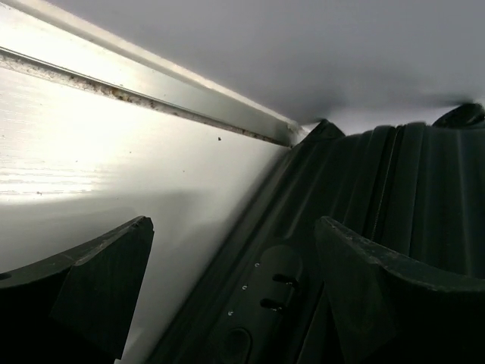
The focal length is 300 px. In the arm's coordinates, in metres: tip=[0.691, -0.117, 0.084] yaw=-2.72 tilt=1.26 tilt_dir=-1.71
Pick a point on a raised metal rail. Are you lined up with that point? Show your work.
Raised metal rail: at (152, 94)
Going straight down, the gripper lands at: (161, 215)
Gap right in the picture ≈ -0.009 m
Gap up in the picture ≈ 0.071 m
Picture right, in the arm's axes = (cos(yaw), sin(yaw)) = (cos(-2.72), sin(-2.72)) = (-0.912, -0.409)
Picture up, in the arm's axes = (-sin(yaw), cos(yaw)) = (0.409, -0.912)
Move = gap right · picture right + gap up · picture up = -0.009 · (-0.912, -0.409) + 0.071 · (0.409, -0.912) = (0.037, -0.061) m
Goal = tip + move = (0.691, -0.117) + (0.037, -0.061) = (0.728, -0.178) m
Distance to move = √(0.037² + (-0.061)²) = 0.071 m
Lined up (within 0.02 m)? 0.071 ≥ 0.02, so no
